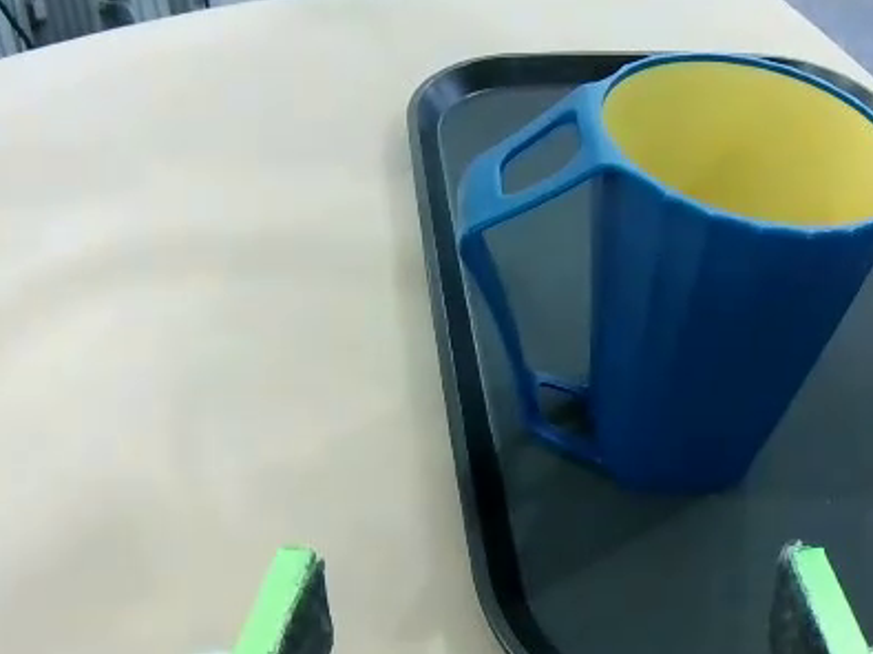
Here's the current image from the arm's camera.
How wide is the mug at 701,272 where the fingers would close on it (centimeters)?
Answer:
about 9.6 centimeters
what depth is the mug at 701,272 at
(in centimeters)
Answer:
about 16.9 centimeters
